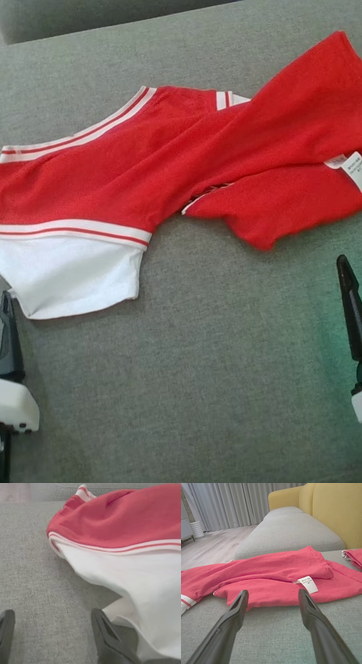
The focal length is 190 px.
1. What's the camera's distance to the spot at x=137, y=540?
roughly 157 millimetres
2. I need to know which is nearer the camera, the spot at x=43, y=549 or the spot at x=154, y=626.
the spot at x=154, y=626
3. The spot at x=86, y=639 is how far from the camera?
roughly 100 millimetres
